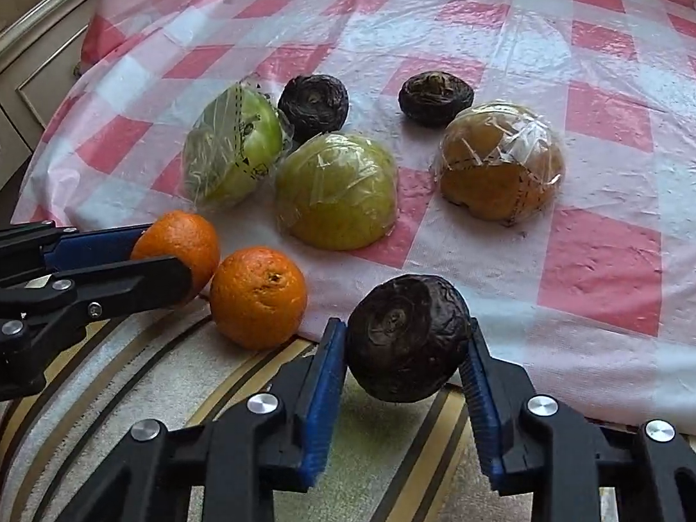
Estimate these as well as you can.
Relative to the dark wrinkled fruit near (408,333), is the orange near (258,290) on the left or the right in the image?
left

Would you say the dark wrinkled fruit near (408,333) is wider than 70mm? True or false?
False.

